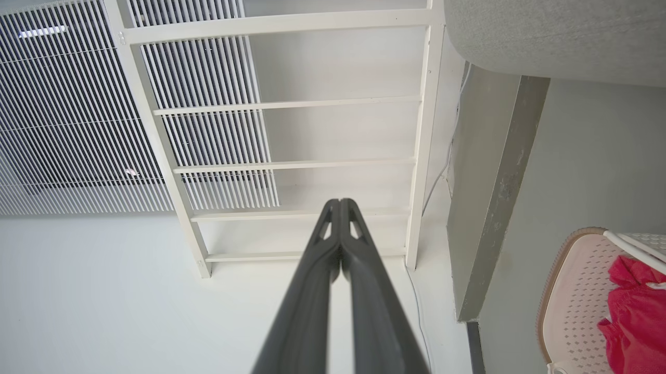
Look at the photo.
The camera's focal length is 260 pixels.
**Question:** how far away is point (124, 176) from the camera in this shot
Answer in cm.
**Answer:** ~105.9 cm

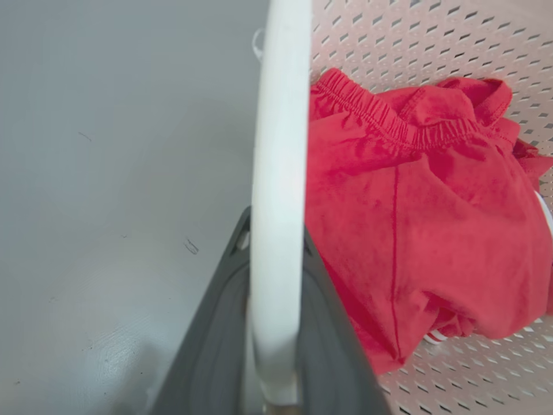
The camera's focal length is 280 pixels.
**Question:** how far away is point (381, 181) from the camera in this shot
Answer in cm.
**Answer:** ~14.2 cm

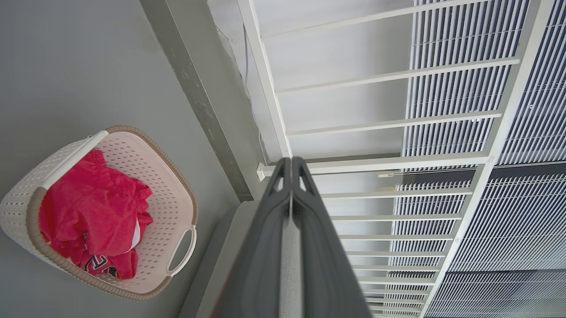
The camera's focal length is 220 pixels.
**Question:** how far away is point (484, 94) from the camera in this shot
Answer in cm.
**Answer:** ~71.9 cm

